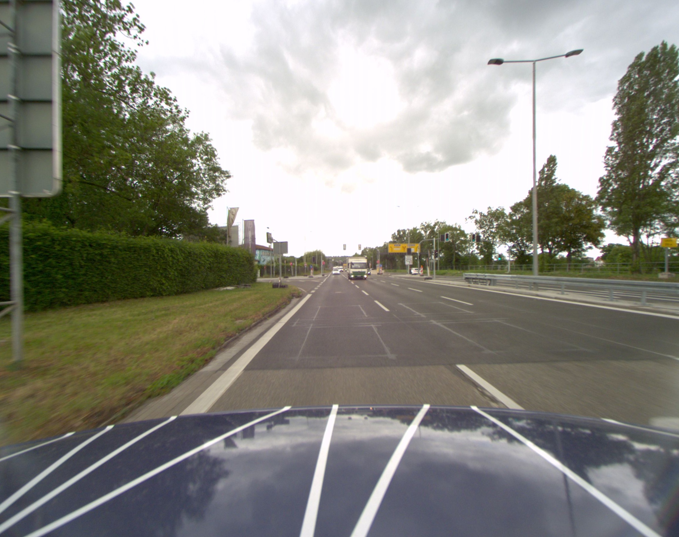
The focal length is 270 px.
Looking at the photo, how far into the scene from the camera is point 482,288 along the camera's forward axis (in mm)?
16792

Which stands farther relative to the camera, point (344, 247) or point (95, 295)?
point (344, 247)

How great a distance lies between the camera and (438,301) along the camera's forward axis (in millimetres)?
12441

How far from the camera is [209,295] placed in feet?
50.7

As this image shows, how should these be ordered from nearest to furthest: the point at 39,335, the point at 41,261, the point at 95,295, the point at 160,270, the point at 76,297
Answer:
the point at 39,335, the point at 41,261, the point at 76,297, the point at 95,295, the point at 160,270

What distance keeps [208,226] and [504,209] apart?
2221 inches

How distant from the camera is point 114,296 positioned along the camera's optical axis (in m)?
10.6

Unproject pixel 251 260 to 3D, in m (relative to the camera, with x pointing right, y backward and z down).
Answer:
(-8.24, -25.11, -0.72)

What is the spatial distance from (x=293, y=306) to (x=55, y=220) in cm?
1143

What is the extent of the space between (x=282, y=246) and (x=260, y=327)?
11968mm

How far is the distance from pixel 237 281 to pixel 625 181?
3554 cm

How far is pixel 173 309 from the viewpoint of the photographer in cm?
980

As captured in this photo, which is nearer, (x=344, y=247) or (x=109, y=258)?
(x=109, y=258)

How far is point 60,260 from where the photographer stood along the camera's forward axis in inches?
338

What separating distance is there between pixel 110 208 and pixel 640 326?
2162 centimetres

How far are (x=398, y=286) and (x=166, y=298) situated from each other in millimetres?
16352

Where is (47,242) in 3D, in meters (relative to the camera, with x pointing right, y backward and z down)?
(-8.95, -8.16, -0.80)

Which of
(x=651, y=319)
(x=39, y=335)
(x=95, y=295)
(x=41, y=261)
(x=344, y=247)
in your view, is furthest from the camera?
(x=344, y=247)

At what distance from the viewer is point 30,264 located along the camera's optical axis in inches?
309

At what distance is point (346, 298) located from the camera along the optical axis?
48.9ft

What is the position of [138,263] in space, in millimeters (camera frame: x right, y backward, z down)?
(-8709, -11571, -205)

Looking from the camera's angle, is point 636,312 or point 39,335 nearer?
point 39,335

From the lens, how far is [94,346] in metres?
5.29
